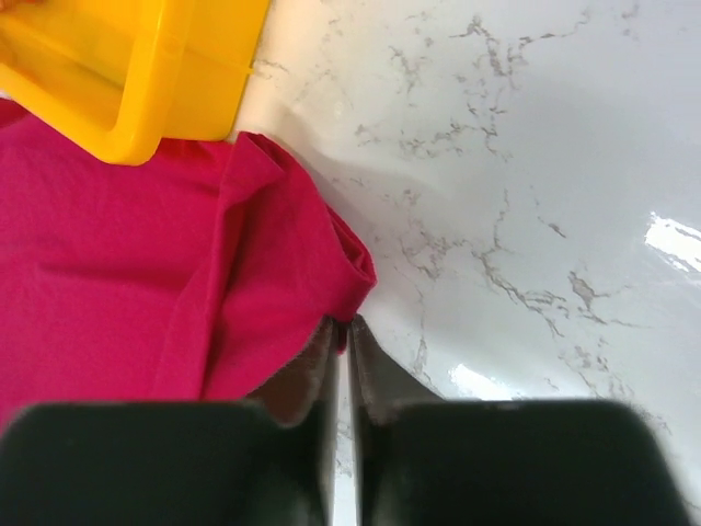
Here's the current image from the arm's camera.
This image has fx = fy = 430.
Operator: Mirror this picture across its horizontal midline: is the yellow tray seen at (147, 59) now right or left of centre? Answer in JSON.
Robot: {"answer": "left"}
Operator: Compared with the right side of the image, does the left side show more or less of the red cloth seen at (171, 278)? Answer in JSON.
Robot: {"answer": "more"}
